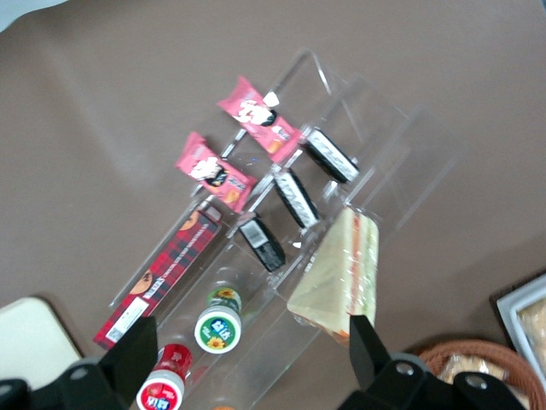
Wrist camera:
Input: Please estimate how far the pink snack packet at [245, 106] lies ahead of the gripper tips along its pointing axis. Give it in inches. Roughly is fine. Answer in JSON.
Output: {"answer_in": 13}
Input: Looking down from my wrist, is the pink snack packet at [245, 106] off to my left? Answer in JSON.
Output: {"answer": true}
